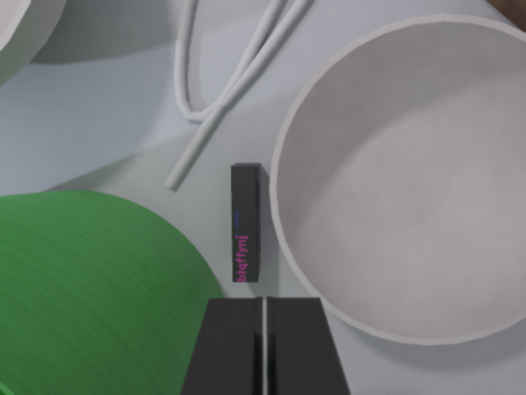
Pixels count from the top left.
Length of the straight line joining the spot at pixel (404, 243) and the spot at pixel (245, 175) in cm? 9.9
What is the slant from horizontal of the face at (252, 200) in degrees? 3
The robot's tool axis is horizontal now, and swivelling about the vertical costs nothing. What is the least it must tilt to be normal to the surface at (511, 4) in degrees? 0
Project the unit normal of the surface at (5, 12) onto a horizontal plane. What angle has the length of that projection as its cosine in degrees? 89
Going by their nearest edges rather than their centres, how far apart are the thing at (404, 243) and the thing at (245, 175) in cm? 1.4
